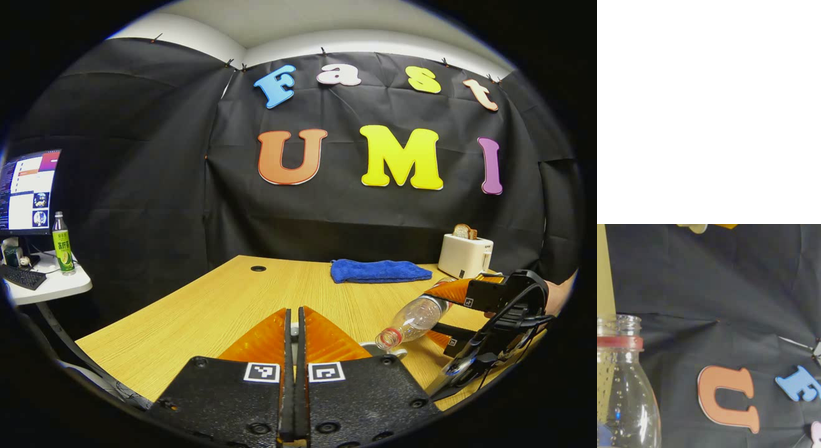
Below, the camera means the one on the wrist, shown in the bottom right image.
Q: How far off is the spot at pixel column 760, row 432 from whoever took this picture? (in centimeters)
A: 73.3 centimeters
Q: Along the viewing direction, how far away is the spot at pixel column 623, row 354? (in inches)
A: 3.8 inches
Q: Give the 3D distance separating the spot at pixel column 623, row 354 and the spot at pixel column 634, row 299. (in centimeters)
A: 87.0 centimeters
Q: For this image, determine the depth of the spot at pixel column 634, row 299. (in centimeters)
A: 90.3 centimeters
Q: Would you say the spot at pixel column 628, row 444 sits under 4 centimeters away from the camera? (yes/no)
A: no
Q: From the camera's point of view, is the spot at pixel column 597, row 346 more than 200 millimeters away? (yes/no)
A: no
